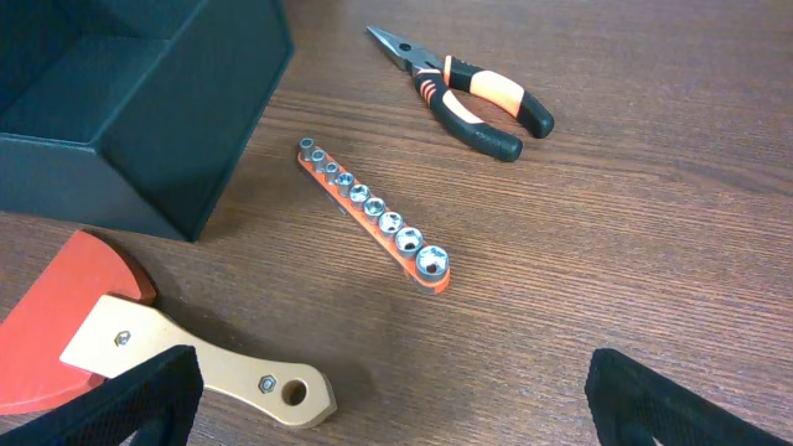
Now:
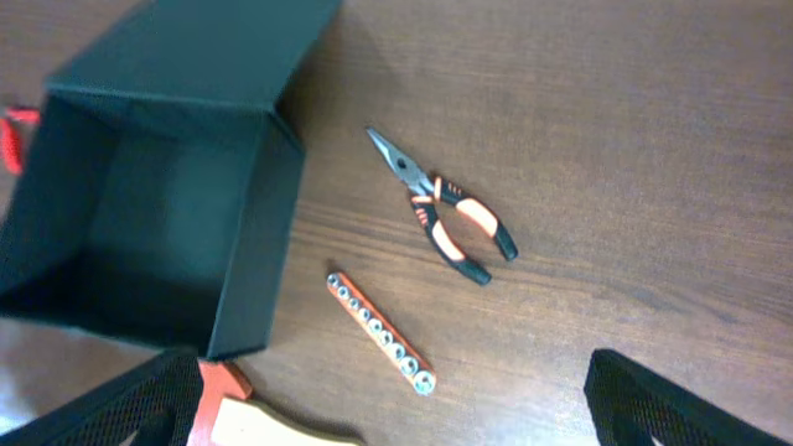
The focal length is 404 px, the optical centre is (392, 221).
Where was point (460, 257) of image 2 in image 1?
[477, 121]
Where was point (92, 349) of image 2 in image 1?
out of view
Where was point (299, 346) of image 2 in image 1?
[243, 240]
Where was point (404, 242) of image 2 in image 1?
[405, 125]
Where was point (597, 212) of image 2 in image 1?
[644, 98]
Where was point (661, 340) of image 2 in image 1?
[774, 227]
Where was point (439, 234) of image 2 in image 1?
[449, 100]
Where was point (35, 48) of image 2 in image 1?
out of view
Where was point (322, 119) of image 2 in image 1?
[316, 27]
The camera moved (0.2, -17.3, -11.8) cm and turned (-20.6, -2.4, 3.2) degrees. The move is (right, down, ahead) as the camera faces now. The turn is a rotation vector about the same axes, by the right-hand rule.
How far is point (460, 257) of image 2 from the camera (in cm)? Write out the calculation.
Match in image 1: (477, 121)
Lens distortion: small
Without the rotation = (477, 121) rotated by (20.6, 2.4, -3.2) degrees = (501, -65)
Disparity in y = -65 - 257 = -322 px
Pixels from centre = -65 - 221 = -286 px
Depth = (focal length × move down - pixels from centre × move ahead) / disparity = (404 × (-17.3) - (-286) × (-11.8)) / (-322) = (-6989.2 - 3374.8) / (-322) = -10364 / (-322) = 32.2 cm
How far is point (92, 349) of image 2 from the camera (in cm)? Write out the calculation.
Match in image 1: out of view, so can't triangulate
Depth ≈ 36.4 cm
